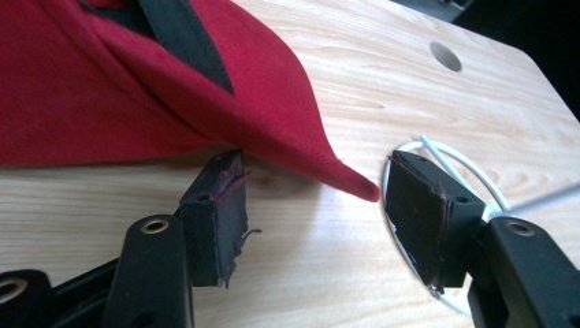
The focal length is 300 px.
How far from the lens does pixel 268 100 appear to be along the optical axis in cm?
18.8

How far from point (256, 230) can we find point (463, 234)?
105mm

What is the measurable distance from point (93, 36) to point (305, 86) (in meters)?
0.129

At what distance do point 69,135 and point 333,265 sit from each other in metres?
0.141

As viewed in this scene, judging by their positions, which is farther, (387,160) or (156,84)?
(387,160)

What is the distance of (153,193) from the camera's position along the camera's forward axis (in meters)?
0.147

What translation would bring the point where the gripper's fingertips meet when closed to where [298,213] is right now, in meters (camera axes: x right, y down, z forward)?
(-0.004, 0.021, 0.060)

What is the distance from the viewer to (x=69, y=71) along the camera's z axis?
0.124 metres

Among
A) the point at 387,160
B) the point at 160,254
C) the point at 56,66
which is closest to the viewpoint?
the point at 160,254

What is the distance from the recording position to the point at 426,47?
0.353 m

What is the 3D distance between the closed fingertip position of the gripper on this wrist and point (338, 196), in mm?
82

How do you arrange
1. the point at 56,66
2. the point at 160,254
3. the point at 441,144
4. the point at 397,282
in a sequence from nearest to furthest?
the point at 160,254, the point at 56,66, the point at 397,282, the point at 441,144

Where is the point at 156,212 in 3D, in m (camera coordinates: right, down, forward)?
(-0.065, 0.023, 0.143)

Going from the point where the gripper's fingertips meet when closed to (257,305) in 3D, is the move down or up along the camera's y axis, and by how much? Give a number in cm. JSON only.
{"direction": "down", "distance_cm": 6.0}

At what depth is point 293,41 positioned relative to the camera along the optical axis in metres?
0.253

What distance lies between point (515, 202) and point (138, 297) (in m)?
0.317

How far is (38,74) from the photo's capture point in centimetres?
11.2

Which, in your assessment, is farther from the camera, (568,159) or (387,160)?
(568,159)

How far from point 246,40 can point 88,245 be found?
0.514 ft

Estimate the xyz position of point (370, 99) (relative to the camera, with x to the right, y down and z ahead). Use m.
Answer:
(0.069, -0.056, 0.256)

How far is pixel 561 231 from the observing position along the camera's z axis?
0.276m

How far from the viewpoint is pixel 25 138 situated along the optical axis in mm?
111

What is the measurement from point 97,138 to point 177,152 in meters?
0.035

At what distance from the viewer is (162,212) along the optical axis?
0.144 m

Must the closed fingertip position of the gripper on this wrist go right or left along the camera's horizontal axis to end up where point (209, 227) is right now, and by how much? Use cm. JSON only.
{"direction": "left", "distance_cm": 2.9}

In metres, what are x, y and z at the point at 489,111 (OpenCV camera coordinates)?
(0.228, -0.061, 0.337)

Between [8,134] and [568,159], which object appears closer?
[8,134]
